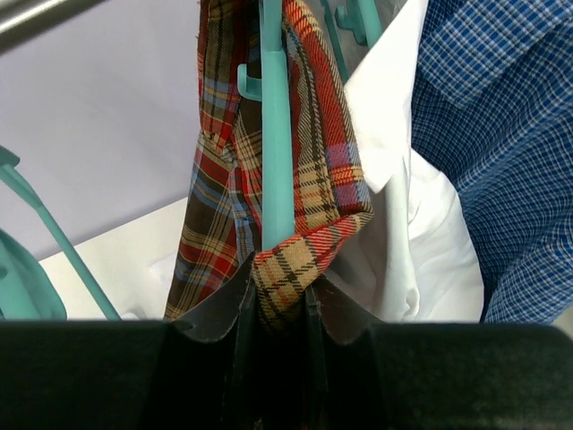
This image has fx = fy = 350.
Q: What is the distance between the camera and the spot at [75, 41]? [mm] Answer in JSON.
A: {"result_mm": 371}
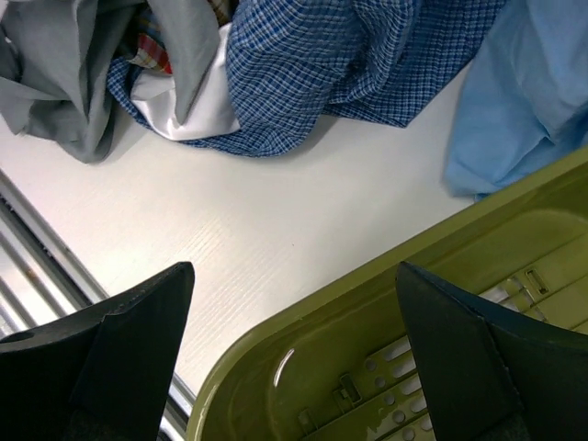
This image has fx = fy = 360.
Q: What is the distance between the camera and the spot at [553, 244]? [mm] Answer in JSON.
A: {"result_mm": 334}
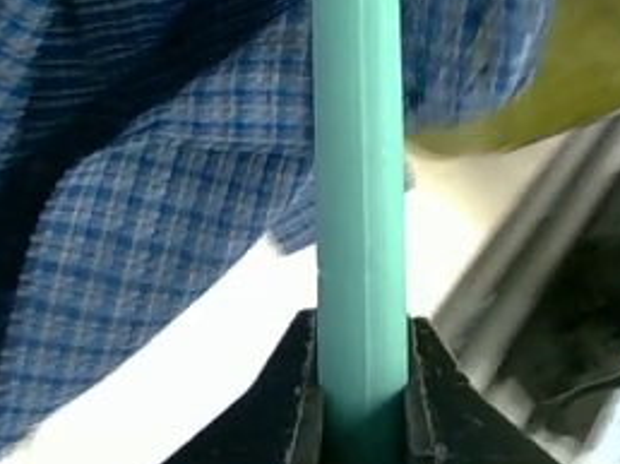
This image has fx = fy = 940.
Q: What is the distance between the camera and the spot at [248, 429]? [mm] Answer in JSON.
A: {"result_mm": 98}
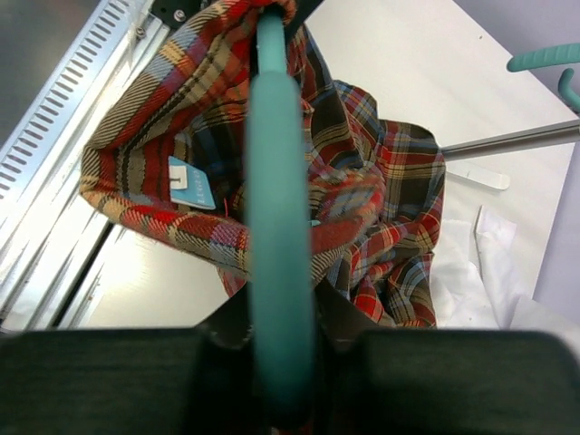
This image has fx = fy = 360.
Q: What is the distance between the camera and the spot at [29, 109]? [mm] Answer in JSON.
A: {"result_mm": 394}
